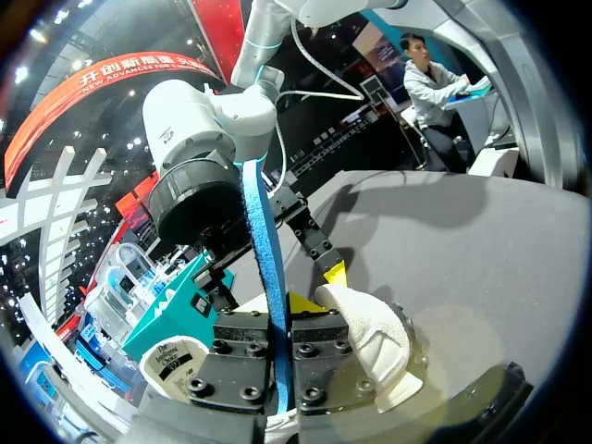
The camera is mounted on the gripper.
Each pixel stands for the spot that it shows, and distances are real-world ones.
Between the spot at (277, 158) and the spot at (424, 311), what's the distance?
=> Approx. 2298 mm
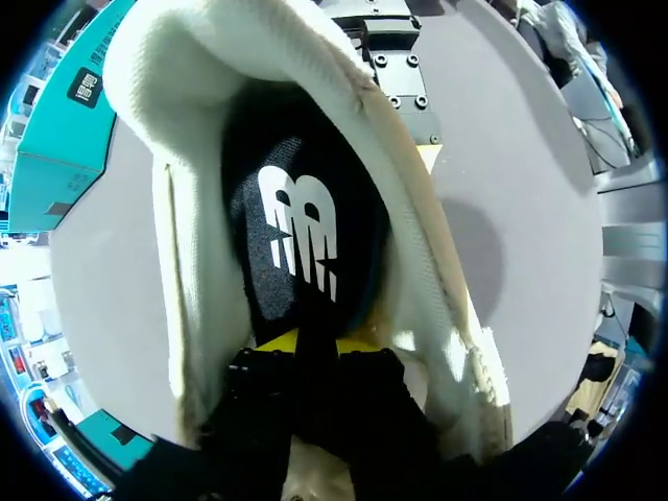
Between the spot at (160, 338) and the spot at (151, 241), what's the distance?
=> Approx. 88 mm
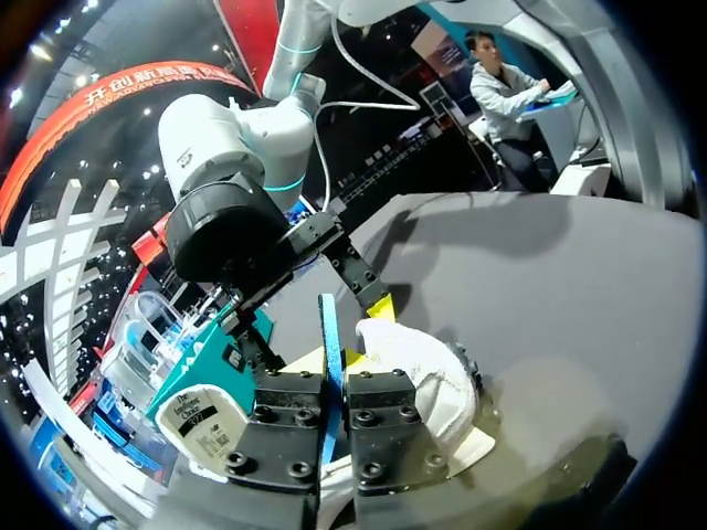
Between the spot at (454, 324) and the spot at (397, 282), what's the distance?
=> Approx. 166 mm
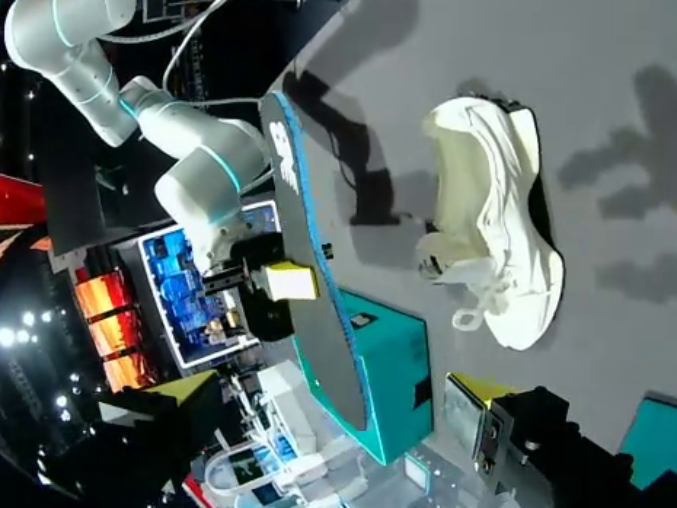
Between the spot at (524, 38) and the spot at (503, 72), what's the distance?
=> Approx. 53 mm
